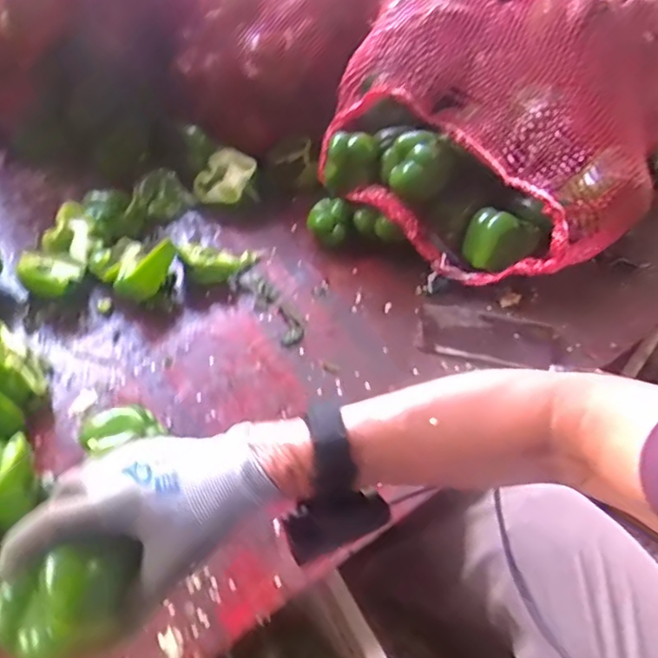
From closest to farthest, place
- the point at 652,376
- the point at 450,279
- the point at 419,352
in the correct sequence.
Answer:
the point at 419,352 < the point at 450,279 < the point at 652,376

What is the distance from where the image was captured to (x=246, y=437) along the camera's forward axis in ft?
1.29

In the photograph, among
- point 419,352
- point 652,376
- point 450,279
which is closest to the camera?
point 419,352

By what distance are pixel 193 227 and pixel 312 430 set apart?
1.748ft

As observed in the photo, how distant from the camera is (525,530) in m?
0.58

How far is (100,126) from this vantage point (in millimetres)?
893

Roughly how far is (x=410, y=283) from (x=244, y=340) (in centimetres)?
24.2

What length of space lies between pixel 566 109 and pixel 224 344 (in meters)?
0.51

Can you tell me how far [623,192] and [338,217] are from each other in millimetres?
349

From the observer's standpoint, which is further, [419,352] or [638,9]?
[638,9]

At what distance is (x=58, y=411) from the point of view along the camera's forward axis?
63.3cm

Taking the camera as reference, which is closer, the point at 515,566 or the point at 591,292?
the point at 515,566

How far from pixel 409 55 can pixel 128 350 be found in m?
0.51

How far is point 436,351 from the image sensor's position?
747 mm

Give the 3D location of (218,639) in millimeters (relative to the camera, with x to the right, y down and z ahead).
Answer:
(-93, 261, 495)

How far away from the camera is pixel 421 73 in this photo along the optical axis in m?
0.79

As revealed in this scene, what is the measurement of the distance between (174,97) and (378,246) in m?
0.37

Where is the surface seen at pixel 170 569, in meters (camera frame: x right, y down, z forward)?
(-0.097, 0.146, 0.358)

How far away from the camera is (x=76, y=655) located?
0.35m

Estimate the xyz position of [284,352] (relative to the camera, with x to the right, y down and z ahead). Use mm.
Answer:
(-54, 28, 715)

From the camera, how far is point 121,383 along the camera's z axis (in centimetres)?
66.2

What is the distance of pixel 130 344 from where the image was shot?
0.70 metres

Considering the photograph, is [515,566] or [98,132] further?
[98,132]
